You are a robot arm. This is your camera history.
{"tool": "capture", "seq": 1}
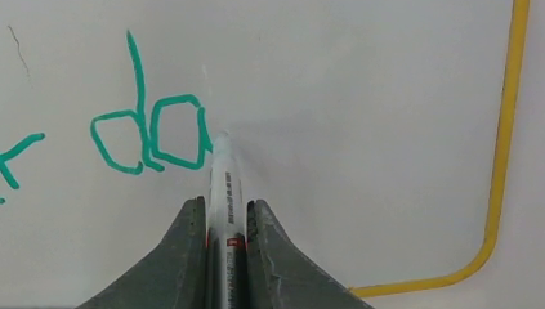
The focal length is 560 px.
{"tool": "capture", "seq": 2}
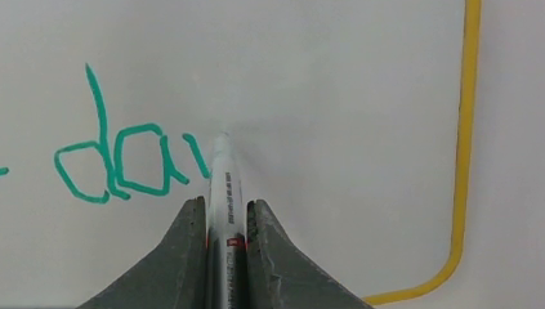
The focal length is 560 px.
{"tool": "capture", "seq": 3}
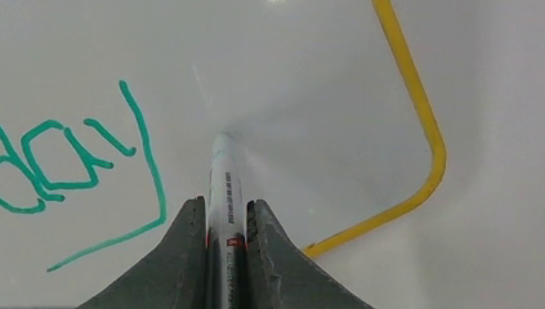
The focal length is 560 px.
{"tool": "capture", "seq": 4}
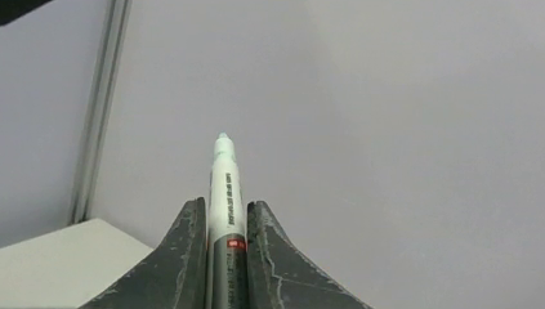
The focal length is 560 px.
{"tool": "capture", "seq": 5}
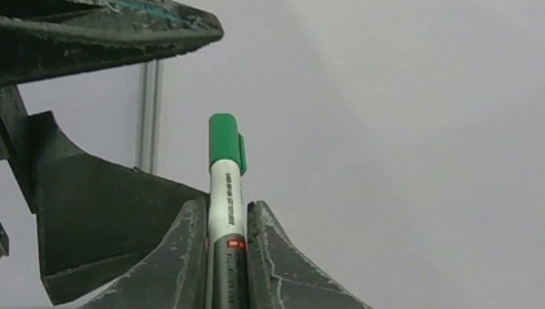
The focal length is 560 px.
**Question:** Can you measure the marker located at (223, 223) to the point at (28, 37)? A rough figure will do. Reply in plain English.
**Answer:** Measured point to point, the marker located at (223, 223) and the point at (28, 37) are 7 cm apart.

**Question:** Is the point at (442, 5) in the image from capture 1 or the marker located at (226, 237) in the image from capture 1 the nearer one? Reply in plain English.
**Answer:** Between the point at (442, 5) in the image from capture 1 and the marker located at (226, 237) in the image from capture 1, the one that comes first in depth is the marker located at (226, 237) in the image from capture 1.

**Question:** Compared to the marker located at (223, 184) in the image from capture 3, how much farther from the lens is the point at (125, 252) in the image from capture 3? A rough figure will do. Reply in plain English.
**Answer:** Relative to the camera, the point at (125, 252) in the image from capture 3 is deeper than the marker located at (223, 184) in the image from capture 3 by 8 cm.

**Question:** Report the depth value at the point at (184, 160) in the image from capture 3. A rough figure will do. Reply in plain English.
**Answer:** The z-distance from the camera to the point at (184, 160) in the image from capture 3 is 22 cm.

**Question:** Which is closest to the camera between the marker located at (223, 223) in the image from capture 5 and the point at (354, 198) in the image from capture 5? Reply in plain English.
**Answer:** In the comparison between the marker located at (223, 223) in the image from capture 5 and the point at (354, 198) in the image from capture 5, the closer to the camera is the marker located at (223, 223) in the image from capture 5.

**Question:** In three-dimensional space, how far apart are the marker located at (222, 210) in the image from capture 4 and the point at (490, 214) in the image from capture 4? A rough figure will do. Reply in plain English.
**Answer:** Between the marker located at (222, 210) in the image from capture 4 and the point at (490, 214) in the image from capture 4, the distance is 67 cm.

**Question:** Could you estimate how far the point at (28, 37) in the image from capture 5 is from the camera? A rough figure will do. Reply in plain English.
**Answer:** The point at (28, 37) in the image from capture 5 is at a depth of 14 cm.

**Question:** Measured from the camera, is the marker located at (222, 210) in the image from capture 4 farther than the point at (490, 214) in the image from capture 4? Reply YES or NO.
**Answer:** NO

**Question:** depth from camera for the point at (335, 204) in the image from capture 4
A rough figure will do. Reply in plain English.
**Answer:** Relative to the camera, the point at (335, 204) in the image from capture 4 sits at a depth of 84 cm.

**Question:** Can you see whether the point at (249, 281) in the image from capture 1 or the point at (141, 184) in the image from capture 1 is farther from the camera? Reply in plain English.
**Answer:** Between the point at (249, 281) in the image from capture 1 and the point at (141, 184) in the image from capture 1, the more distant from the lens is the point at (141, 184) in the image from capture 1.

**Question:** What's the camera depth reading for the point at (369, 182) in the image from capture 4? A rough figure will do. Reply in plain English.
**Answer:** From the lens, the point at (369, 182) in the image from capture 4 is about 82 cm away.

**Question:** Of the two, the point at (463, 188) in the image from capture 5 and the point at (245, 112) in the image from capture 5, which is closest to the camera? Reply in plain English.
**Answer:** Between the point at (463, 188) in the image from capture 5 and the point at (245, 112) in the image from capture 5, the lens is nearest to the point at (463, 188) in the image from capture 5.

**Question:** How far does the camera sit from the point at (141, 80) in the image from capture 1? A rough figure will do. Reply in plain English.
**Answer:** The point at (141, 80) in the image from capture 1 lies at roughly 21 cm from the camera.

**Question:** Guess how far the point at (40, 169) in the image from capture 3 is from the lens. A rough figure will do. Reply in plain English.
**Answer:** The distance between the lens and the point at (40, 169) in the image from capture 3 is 22 cm.

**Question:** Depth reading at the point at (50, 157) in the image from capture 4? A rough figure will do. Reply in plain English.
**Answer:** The point at (50, 157) in the image from capture 4 sits 96 cm from the camera.

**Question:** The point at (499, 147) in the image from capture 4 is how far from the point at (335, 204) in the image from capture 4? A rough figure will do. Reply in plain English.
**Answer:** As the crow flies, the point at (335, 204) in the image from capture 4 to the point at (499, 147) in the image from capture 4 is 24 cm.

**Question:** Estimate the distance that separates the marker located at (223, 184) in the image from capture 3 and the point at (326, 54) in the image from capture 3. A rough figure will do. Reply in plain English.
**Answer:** Measured point to point, the marker located at (223, 184) in the image from capture 3 and the point at (326, 54) in the image from capture 3 are 8 cm apart.

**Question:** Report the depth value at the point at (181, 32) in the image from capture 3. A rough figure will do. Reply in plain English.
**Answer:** The point at (181, 32) in the image from capture 3 lies at roughly 20 cm from the camera.

